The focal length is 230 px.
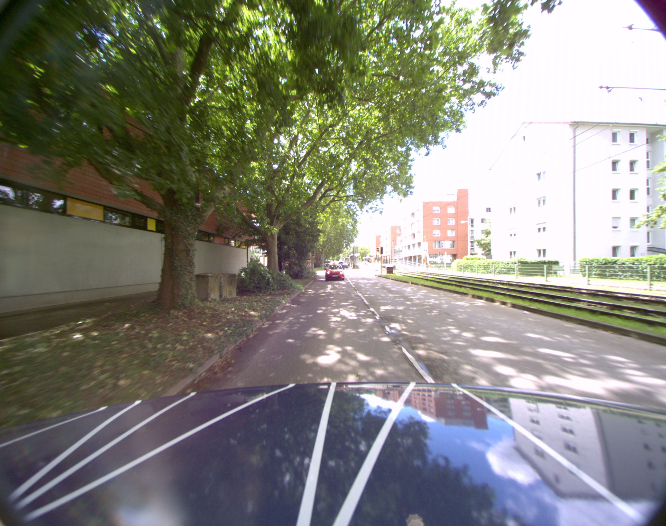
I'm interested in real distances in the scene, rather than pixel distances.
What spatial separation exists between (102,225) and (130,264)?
1.98 metres

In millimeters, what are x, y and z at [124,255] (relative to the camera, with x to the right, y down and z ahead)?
(-9410, -450, 10489)

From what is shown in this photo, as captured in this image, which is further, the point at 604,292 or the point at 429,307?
the point at 604,292

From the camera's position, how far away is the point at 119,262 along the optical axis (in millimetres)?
10235

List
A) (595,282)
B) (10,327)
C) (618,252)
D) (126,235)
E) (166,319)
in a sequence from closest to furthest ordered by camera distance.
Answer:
(166,319) < (10,327) < (126,235) < (595,282) < (618,252)

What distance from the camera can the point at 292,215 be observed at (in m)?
12.8

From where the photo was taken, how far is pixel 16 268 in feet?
22.8

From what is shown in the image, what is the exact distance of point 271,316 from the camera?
278 inches

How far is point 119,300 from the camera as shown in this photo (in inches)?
390

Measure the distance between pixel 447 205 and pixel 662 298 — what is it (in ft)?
166

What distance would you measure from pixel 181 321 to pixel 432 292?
1066 cm

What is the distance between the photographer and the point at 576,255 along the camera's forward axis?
22.2 m

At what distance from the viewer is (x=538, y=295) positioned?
1043cm

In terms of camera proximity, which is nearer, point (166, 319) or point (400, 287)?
point (166, 319)

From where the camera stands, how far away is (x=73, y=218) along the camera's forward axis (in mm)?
8509

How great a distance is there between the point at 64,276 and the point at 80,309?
1402mm

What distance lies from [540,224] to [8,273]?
36868mm

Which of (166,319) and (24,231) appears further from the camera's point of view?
(24,231)

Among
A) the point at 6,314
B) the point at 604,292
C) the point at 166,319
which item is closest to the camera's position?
the point at 166,319

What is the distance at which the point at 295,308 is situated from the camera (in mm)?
8938

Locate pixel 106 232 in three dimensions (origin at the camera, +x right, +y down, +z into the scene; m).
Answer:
(-9.42, -1.38, 9.66)

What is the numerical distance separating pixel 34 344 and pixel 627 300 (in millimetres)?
18650

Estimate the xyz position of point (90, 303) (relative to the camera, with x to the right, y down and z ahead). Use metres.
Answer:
(-9.39, 1.47, 9.00)
